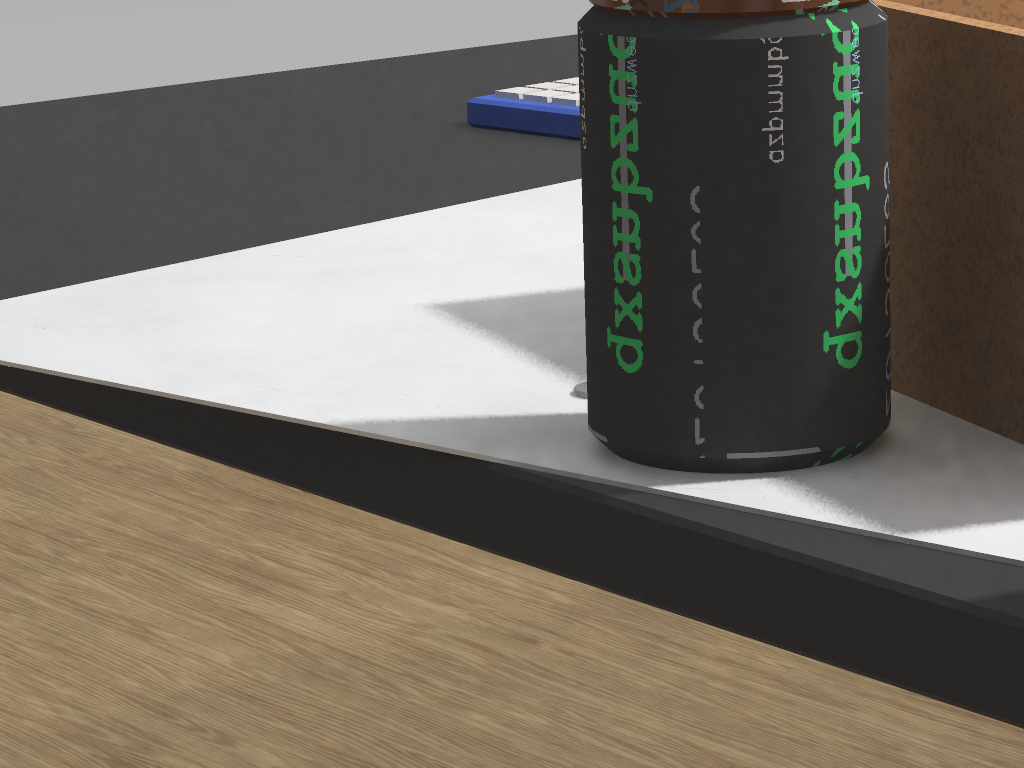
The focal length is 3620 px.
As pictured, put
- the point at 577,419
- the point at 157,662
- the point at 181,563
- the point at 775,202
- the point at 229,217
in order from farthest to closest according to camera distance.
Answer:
1. the point at 181,563
2. the point at 157,662
3. the point at 229,217
4. the point at 577,419
5. the point at 775,202

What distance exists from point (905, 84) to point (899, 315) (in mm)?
73

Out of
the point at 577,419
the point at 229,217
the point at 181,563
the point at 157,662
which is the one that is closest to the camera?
the point at 577,419

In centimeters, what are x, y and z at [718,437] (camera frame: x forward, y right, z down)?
(102.9, 5.9, 1.5)

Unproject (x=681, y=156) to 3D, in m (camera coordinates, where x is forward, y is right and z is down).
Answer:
(1.014, 0.047, -0.064)

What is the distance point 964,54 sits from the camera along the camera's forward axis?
42.04 inches

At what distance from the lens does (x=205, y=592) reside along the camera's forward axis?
3.419 m

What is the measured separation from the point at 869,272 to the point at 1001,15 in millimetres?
267

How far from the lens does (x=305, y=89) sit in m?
1.850

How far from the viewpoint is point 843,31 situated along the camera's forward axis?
101.4 cm

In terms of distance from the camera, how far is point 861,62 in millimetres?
1022

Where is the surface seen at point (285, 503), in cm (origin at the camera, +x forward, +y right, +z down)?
(373.8, -23.4, 12.3)

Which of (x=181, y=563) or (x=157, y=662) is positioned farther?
(x=181, y=563)

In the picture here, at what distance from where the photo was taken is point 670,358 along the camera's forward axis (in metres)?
1.029

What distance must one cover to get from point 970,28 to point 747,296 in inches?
4.46

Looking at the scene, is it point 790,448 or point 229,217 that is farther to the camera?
point 229,217

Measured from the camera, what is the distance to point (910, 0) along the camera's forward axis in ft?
4.137

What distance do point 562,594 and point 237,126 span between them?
168.3 cm

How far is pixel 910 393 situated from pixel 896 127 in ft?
0.271

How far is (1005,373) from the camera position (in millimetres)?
1066

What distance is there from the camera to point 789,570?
960 mm

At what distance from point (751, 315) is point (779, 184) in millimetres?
38

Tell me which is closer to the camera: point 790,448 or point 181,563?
point 790,448
